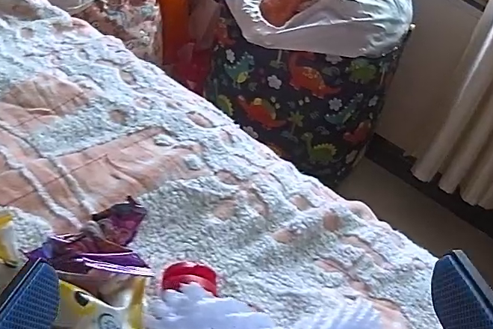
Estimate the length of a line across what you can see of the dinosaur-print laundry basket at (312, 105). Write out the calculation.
Physical span: about 50.1 cm
Edge pixels: (208, 74), (382, 109)
Span in pixels = sqrt((382 - 208)^2 + (109 - 74)^2) = 177 px
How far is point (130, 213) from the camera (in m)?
0.239
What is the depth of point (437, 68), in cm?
132.1
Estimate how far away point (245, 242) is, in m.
0.317
